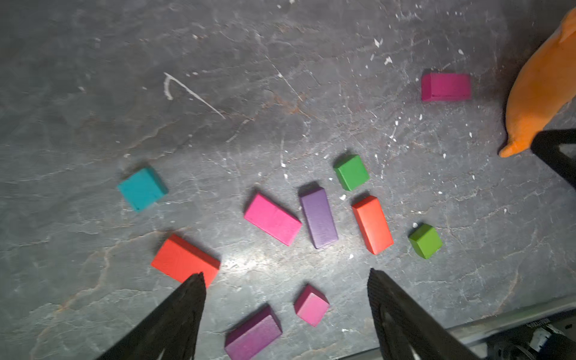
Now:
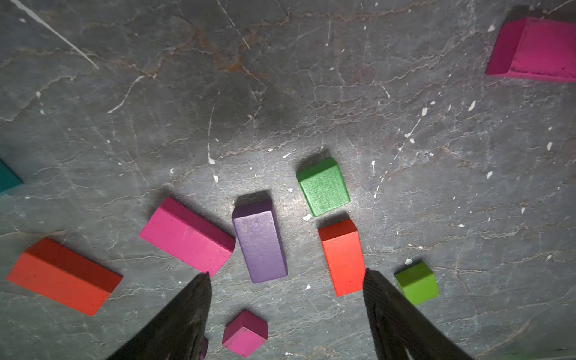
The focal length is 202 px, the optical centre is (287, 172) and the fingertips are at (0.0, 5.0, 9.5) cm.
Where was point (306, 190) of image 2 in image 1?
[342, 174]
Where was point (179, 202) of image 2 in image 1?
[263, 195]
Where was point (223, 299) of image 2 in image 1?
[291, 275]
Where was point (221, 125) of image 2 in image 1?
[288, 142]
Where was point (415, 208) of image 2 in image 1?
[408, 183]
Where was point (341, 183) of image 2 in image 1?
[361, 168]
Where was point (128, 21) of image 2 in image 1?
[242, 94]
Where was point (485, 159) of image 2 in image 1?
[438, 146]
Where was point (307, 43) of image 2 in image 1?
[330, 95]
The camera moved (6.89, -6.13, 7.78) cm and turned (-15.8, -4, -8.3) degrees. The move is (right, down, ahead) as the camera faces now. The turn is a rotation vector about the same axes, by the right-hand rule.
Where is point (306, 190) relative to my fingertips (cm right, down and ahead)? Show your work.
Match in image 1: (342, 174)
Lens distortion: small
Corrected for the turn = (342, 174) rotated by (15.8, 4, 8.3) degrees = (363, 126)
Shift in y = 126 - 190 = -64 px
Pixels from centre = 126 - 172 = -46 px
Depth = (focal length * move down - pixels from centre * move ahead) / shift = (202 * (-6.13) - (-46) * 7.78) / (-64) = (-1238.26 - (-357.88)) / (-64) = -880.38 / (-64) = 13.8 cm
Right of the camera = (x - centre x) * depth / focal length = (306 - 287) * 13.8 / 202 = 1.3 cm
Down from the camera = (y - centre y) * depth / focal length = (190 - 172) * 13.8 / 202 = 1.2 cm
From the fingertips = (right, down, depth) - fingertips = (1.3, 1.2, 13.8) - (0.0, 5.0, 9.5) = (1.3, -3.8, 4.3) cm
Is that point where the fingertips would close? no
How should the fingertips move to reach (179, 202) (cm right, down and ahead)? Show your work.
Match in image 1: (263, 195)
Lens distortion: small
Corrected for the turn = (263, 195) rotated by (15.8, 4, 8.3) degrees = (278, 136)
Shift in x = 278 - 179 = 99 px
Pixels from centre = 278 - 287 = -9 px
Depth = (focal length * move right - pixels from centre * move ahead) / shift = (202 * 6.89 - (-9) * 7.78) / 99 = (1391.78 - (-70.02)) / 99 = 1461.8 / 99 = 14.8 cm
Right of the camera = (x - centre x) * depth / focal length = (179 - 287) * 14.8 / 202 = -7.9 cm
Down from the camera = (y - centre y) * depth / focal length = (202 - 172) * 14.8 / 202 = 2.2 cm
From the fingertips = (right, down, depth) - fingertips = (-7.9, 2.2, 14.8) - (0.0, 5.0, 9.5) = (-7.9, -2.8, 5.3) cm
Is that point where the fingertips would close? no
